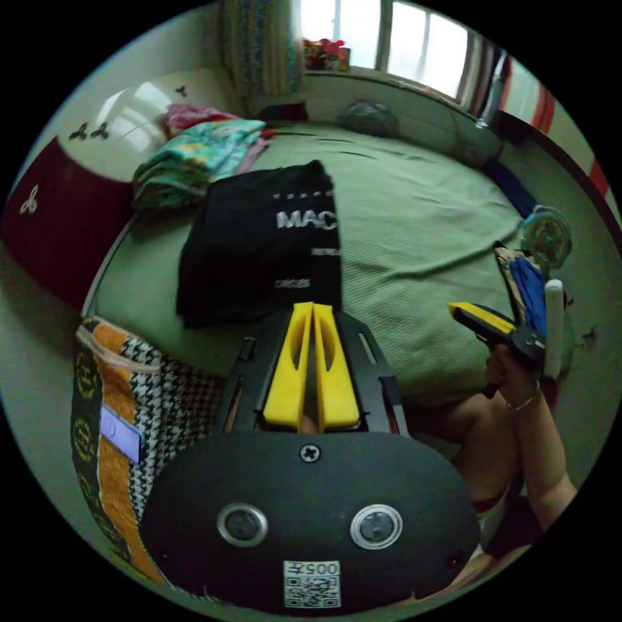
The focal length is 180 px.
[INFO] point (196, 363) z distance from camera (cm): 39.7
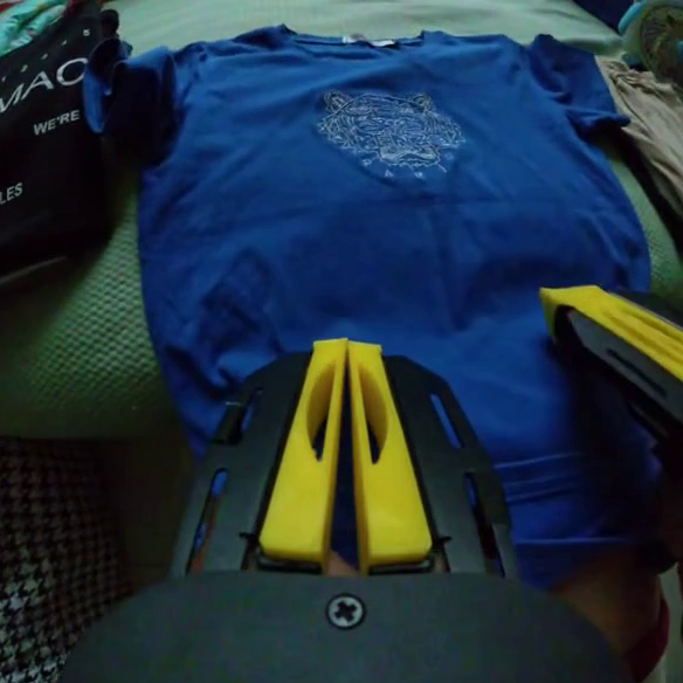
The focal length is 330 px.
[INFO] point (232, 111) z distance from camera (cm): 31.2
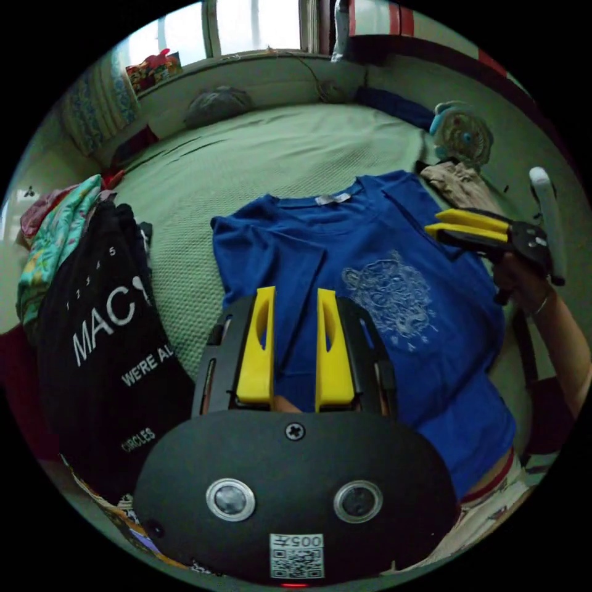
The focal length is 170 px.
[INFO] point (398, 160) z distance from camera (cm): 42.0
